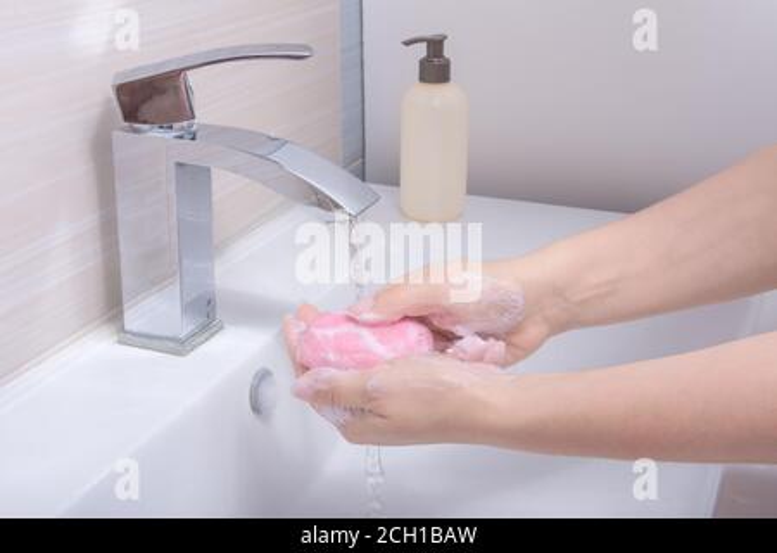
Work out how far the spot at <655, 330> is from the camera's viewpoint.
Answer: Seen from the camera, the spot at <655, 330> lies at a depth of 4.3 feet.
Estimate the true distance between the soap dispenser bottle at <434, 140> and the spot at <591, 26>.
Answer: The segment joining the soap dispenser bottle at <434, 140> and the spot at <591, 26> has a length of 0.6 feet.
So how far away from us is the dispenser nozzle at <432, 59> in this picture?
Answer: The dispenser nozzle at <432, 59> appears at a camera distance of 4.3 feet.
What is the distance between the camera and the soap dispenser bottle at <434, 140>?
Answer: The depth of the soap dispenser bottle at <434, 140> is 4.4 feet.
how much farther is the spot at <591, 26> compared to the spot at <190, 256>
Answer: The distance from the camera to the spot at <591, 26> minus the distance to the spot at <190, 256> comes out to 0.9 feet.
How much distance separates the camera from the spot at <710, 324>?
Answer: The estimated depth of the spot at <710, 324> from the camera is 4.3 feet.
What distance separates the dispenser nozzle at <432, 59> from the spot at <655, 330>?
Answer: The 3D distance between the dispenser nozzle at <432, 59> and the spot at <655, 330> comes to 1.0 feet.
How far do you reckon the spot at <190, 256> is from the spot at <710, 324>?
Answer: In the real scene, the spot at <190, 256> and the spot at <710, 324> are separated by 1.5 feet, point to point.
